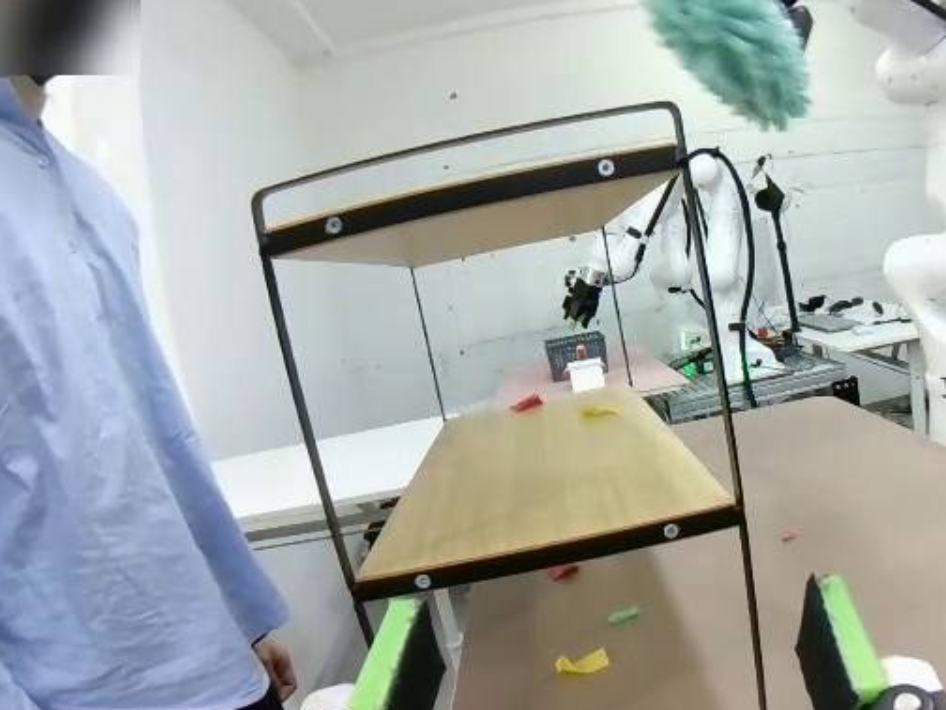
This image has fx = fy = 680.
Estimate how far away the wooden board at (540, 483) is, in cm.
42.9
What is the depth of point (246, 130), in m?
2.560
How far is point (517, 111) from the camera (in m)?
3.557
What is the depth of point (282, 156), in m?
2.970
